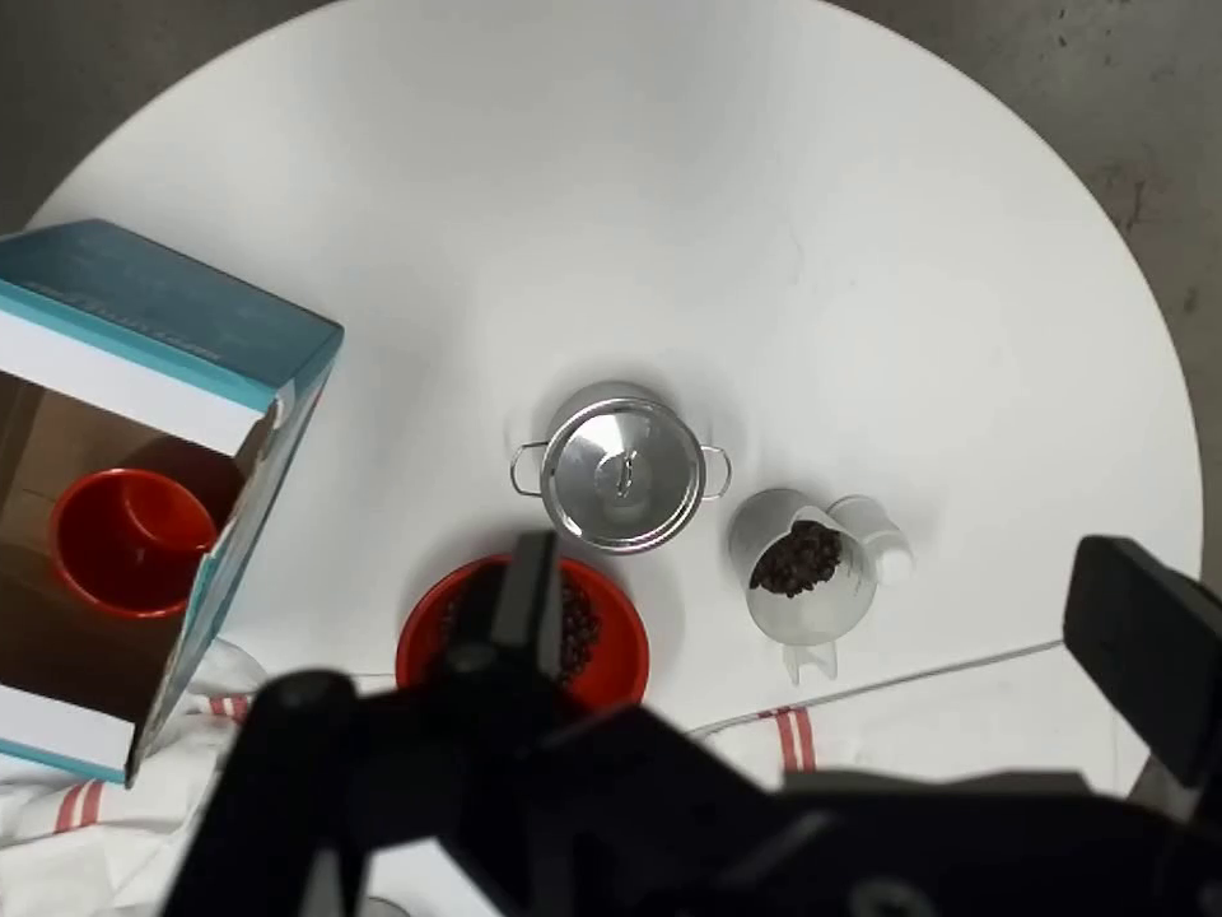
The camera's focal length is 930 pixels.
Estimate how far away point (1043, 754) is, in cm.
73.9
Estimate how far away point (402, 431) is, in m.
0.598
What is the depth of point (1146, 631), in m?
0.140
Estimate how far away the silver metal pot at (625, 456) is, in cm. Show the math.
Physical size ≈ 9.7 cm
Edge pixels: (567, 532), (673, 411)
Apparent size = √((673 − 567)² + (532 − 411)²) = 161 px
Depth = focal length × physical size ÷ apparent size = 930 × 9.7 ÷ 161 = 56.0 cm
